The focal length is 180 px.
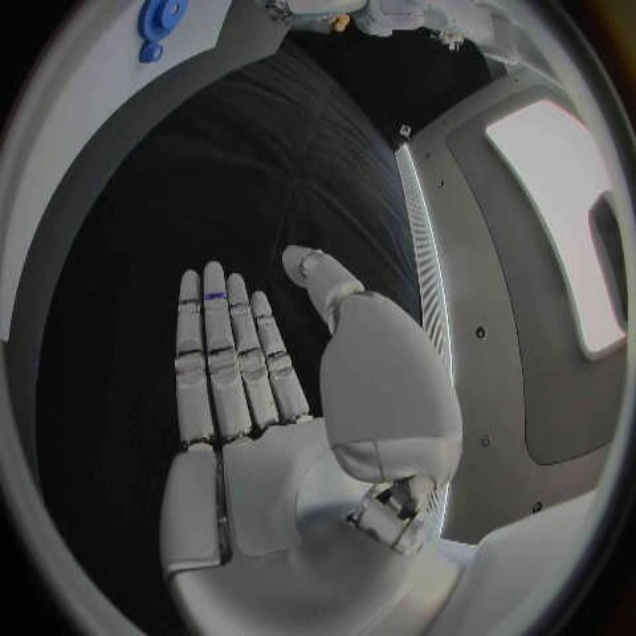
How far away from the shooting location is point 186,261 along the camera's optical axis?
454mm

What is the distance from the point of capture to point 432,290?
145.2 centimetres

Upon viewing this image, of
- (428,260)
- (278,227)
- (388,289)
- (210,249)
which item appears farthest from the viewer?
(428,260)

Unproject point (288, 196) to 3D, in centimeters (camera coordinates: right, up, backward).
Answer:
(-11.1, 44.2, -73.8)

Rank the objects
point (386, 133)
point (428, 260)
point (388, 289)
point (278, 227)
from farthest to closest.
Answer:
point (386, 133) → point (428, 260) → point (388, 289) → point (278, 227)

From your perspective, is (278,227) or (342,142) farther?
(342,142)

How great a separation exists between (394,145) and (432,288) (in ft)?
6.932

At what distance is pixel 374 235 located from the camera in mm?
1164

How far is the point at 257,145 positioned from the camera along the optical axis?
2.222 ft

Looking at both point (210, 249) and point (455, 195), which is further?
point (455, 195)

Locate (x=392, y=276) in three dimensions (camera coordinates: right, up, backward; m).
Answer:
(0.595, 0.246, -1.229)

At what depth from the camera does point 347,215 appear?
1.000 m

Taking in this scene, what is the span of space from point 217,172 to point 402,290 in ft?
4.383

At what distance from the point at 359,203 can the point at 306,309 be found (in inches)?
32.34

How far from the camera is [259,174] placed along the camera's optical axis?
661 mm

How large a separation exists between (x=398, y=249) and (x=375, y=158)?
913mm

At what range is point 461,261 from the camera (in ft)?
4.085

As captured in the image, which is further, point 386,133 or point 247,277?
point 386,133

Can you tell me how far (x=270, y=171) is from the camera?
0.702 meters

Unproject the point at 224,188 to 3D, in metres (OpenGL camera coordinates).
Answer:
(-0.333, 0.391, -0.559)

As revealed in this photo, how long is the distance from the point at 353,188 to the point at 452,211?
1.154 meters

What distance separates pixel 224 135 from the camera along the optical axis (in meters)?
0.556

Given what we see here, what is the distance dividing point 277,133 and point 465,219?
1700 millimetres
